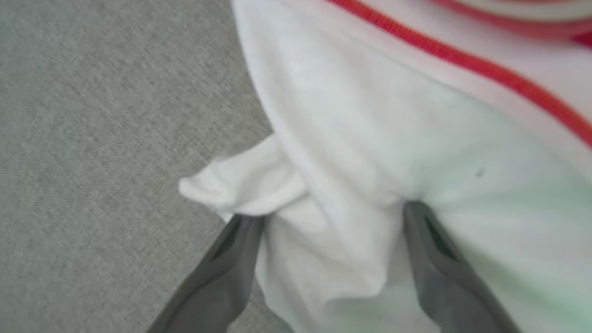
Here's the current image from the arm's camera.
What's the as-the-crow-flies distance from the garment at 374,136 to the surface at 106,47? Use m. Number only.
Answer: 0.087
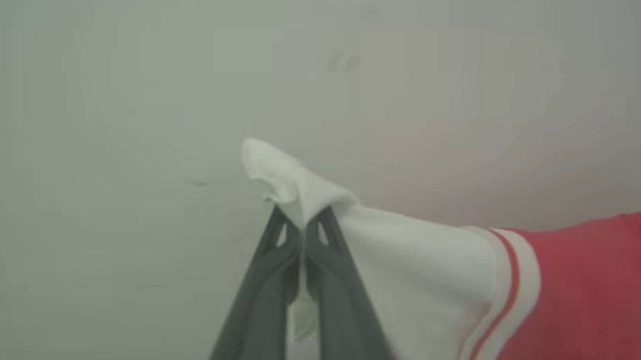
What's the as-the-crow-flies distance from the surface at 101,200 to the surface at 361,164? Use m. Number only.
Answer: 0.220
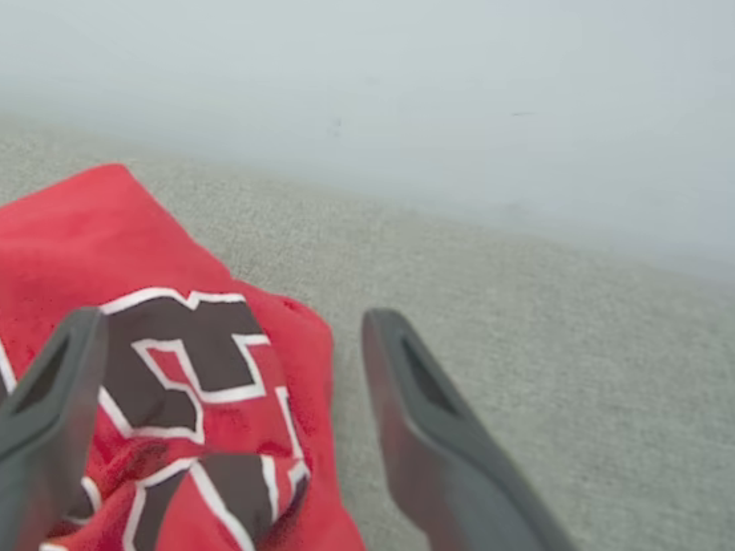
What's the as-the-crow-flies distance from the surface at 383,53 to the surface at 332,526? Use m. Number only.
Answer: 0.327
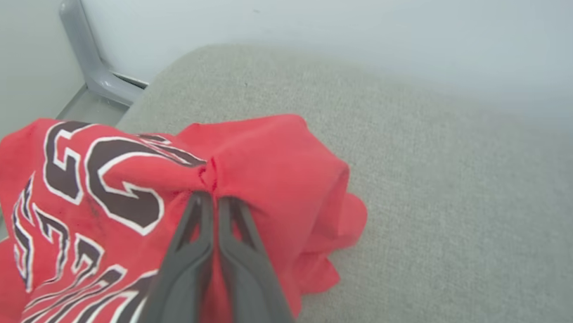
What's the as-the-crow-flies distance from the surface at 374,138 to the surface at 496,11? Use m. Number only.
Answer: 0.236
